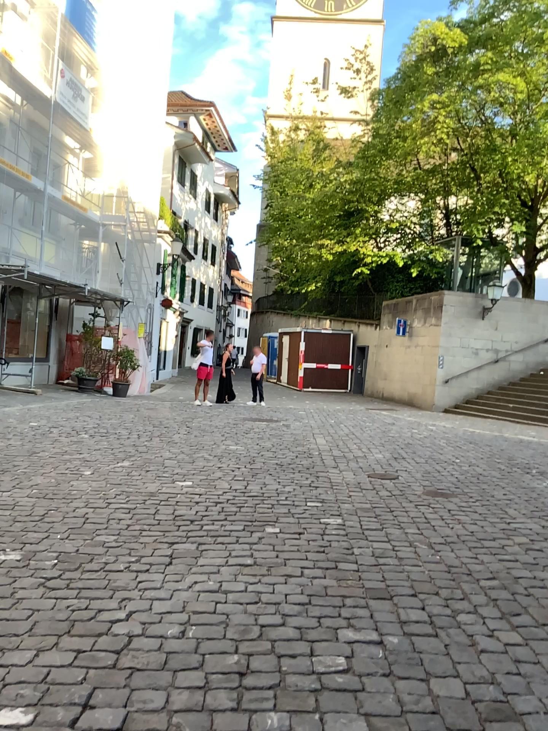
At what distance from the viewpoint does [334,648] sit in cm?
263

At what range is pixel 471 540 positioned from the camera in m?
4.34

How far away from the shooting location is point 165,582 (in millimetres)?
3279

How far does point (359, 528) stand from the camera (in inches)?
176

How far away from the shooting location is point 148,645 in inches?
102

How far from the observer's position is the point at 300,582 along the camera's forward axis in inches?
133

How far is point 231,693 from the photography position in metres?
2.25

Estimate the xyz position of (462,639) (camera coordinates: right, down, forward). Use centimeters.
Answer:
(87, 129, 279)

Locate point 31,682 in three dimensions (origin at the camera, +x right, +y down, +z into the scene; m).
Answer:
(-0.91, 1.22, 2.28)

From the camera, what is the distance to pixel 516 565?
3848 millimetres

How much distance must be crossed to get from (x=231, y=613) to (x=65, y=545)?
1.42 metres

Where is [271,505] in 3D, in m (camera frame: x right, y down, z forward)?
(-0.01, 1.21, 4.97)

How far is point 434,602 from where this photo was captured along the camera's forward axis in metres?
3.20

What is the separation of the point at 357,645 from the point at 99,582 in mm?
1416
